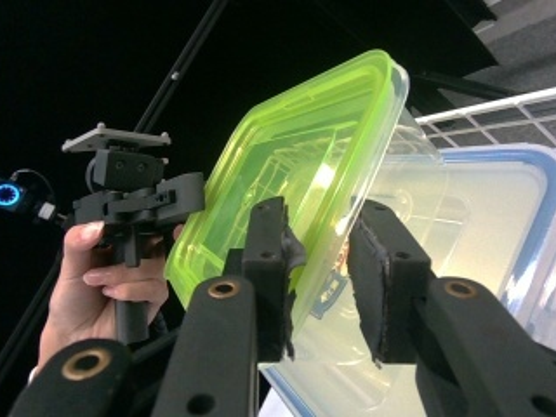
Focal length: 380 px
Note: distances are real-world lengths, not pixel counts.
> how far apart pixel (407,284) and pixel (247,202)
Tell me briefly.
6.2 inches
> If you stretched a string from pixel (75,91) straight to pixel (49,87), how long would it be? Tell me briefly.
I get 2.5 inches.
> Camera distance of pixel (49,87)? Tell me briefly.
The camera is 41.4 inches from pixel (49,87).
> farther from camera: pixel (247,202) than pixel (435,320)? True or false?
True
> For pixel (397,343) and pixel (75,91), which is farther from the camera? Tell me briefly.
The farther one is pixel (75,91).
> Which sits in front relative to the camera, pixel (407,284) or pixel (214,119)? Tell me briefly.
Pixel (407,284) is nearer the lens.
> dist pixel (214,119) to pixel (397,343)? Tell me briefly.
I get 48.4 inches.
